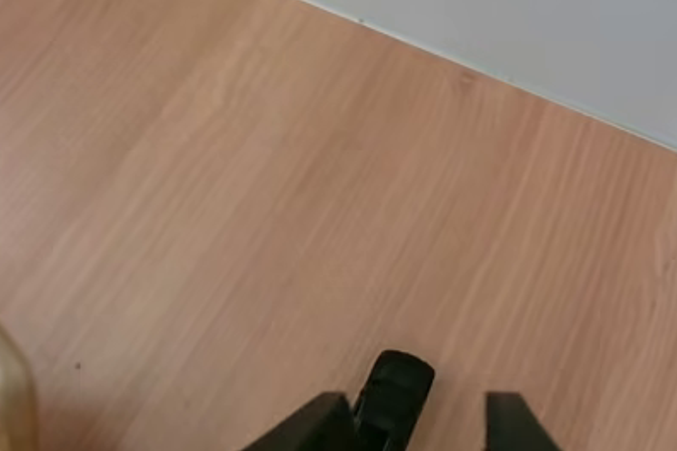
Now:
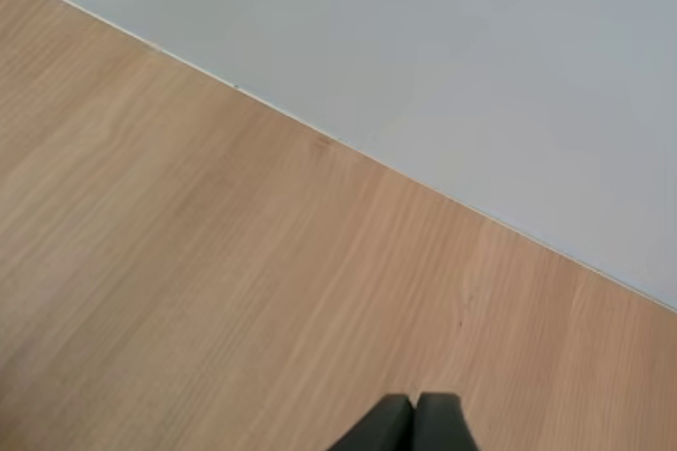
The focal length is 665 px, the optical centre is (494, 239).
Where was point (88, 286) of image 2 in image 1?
[207, 288]
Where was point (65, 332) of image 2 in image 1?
[186, 346]
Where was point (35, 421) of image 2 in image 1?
out of view
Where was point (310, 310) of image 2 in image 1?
[460, 299]
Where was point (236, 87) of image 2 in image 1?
[361, 22]
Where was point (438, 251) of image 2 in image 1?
[620, 208]
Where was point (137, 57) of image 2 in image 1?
[249, 1]
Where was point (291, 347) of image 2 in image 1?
[439, 350]
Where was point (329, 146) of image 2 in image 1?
[474, 81]
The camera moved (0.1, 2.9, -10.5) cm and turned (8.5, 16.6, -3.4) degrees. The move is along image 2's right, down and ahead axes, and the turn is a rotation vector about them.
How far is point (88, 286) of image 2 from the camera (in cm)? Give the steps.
In image 1: (207, 288)
Lens distortion: small
Corrected for the turn = (207, 288) rotated by (-8.5, -16.6, 3.4) degrees = (-81, 382)
Disparity in x = -81 − 88 = -169 px
Pixels from centre = -81 − 494 = -575 px
Depth = (focal length × move right − pixels from centre × move ahead) ÷ disparity = (665 × 0.1 − (-575) × (-10.5)) ÷ (-169) = (66.5 − 6037.5) ÷ (-169) = -5971 ÷ (-169) = 35.3 cm
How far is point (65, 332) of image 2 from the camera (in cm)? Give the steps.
In image 1: (186, 346)
Lens distortion: small
Corrected for the turn = (186, 346) rotated by (-8.5, -16.6, 3.4) degrees = (-125, 456)
Disparity in x = -125 − 65 = -190 px
Pixels from centre = -125 − 494 = -619 px
Depth = (focal length × move right − pixels from centre × move ahead) ÷ disparity = (665 × 0.1 − (-619) × (-10.5)) ÷ (-190) = (66.5 − 6499.5) ÷ (-190) = -6433 ÷ (-190) = 33.9 cm
